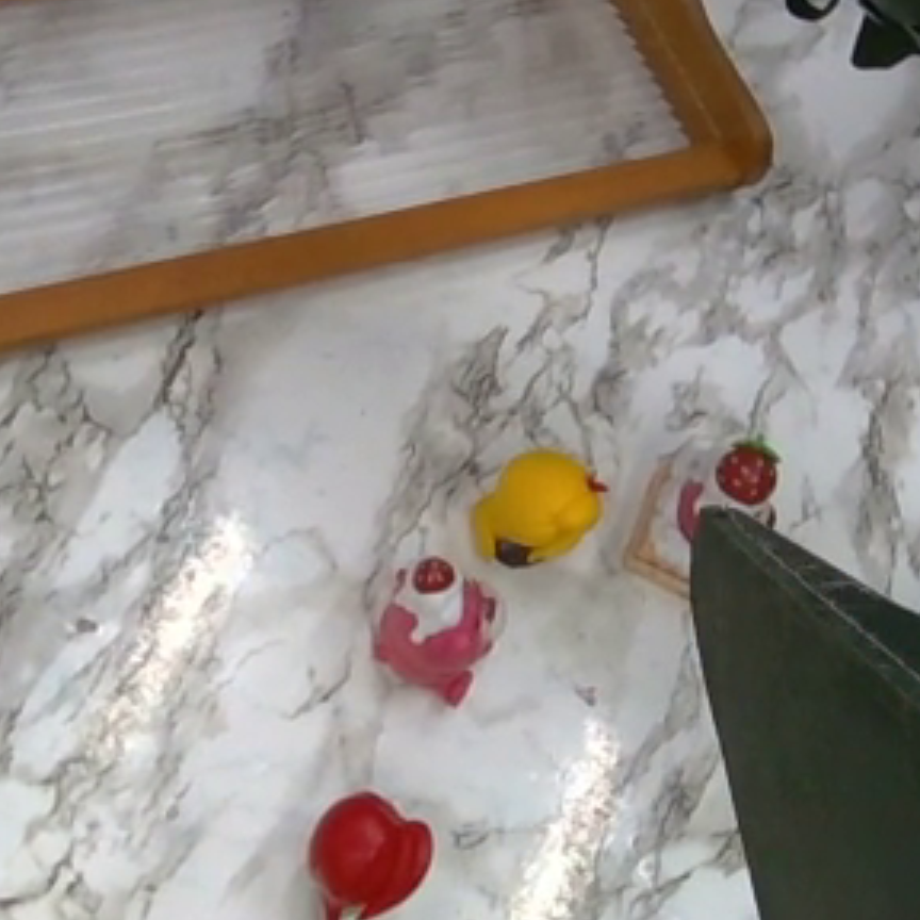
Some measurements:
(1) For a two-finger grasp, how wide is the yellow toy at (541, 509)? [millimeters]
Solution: Roughly 36 mm.
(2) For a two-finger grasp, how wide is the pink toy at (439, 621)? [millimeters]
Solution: Roughly 35 mm.
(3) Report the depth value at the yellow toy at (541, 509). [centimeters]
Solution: I'd estimate 43.8 cm.
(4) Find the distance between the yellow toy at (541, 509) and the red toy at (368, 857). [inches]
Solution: They're about 5.1 in apart.
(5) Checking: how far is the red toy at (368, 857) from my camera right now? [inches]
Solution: It's about 14.8 in away.
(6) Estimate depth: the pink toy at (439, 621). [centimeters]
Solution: Around 40.4 cm.
